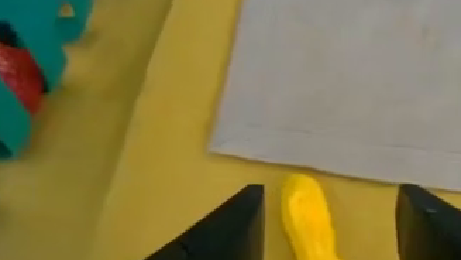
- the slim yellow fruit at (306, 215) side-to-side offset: left by 0.003 meters
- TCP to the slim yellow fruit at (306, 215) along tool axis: 0.035 meters
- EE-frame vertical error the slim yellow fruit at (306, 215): down by 0.023 meters
